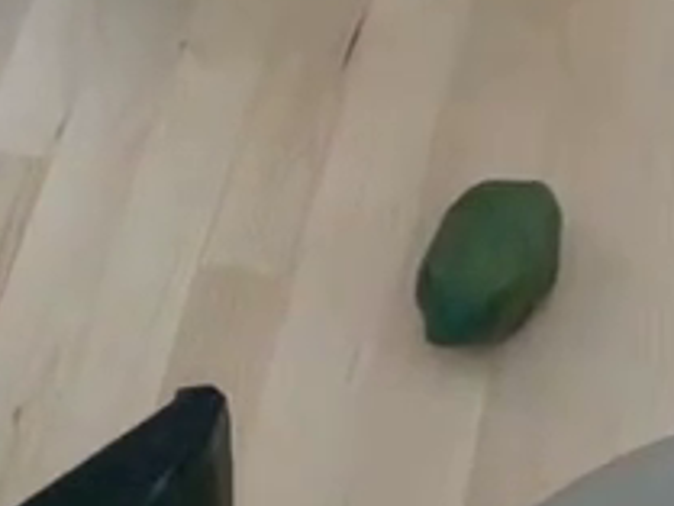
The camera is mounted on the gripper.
- depth of pixel column 604, row 256: 44cm.
- which nearer pixel column 372, row 452 vs pixel column 111, row 143: Pixel column 372, row 452.
- est. distance pixel column 604, row 256 to pixel column 456, row 191: 7cm.
- distance camera to pixel column 82, row 240: 50cm.
- camera-to-pixel column 594, row 85 distance: 47cm.
- distance pixel column 594, row 85 to pixel column 111, row 143: 23cm.
